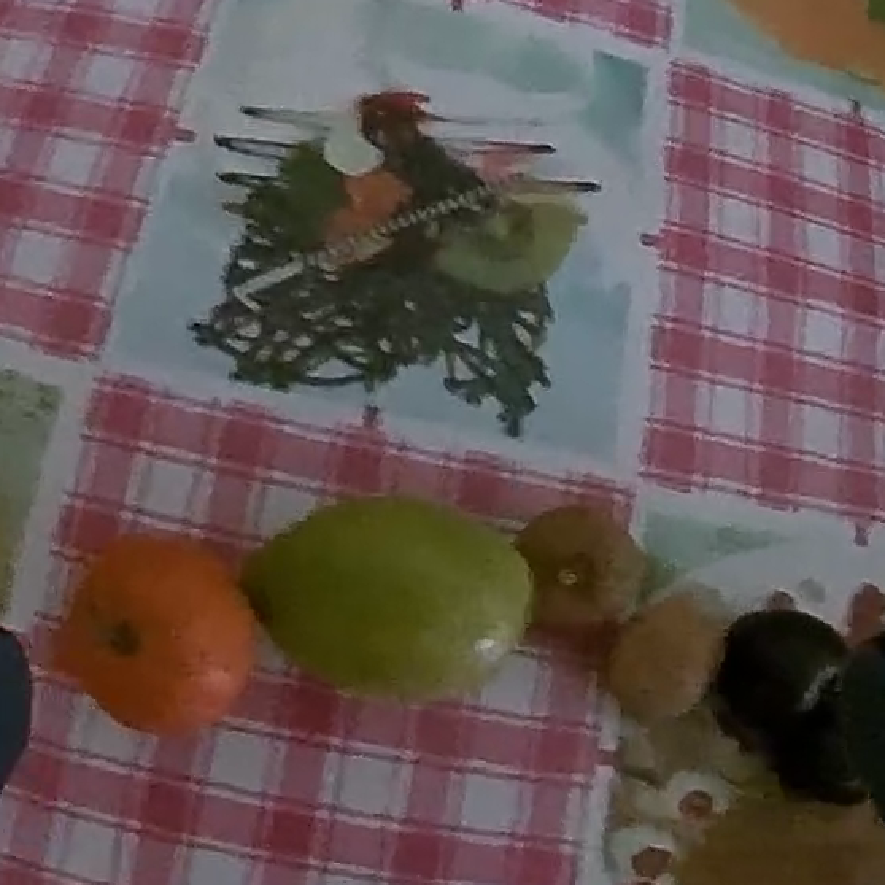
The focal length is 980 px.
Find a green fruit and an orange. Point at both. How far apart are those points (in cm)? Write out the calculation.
Green fruit: at (396, 598), depth: about 16.7 cm
Orange: at (158, 633), depth: about 16.0 cm
Offset in the image plane: about 4.2 cm
Depth offset = 16.7 - 16.0 = 0.7 cm
Distance = sqrt(offset in the image plane^2 + depth offset^2) = sqrt(4.2^2 + 0.7^2) = 4.3 cm
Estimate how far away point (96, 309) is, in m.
0.209
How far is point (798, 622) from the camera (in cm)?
19.0
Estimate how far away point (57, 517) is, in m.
0.192
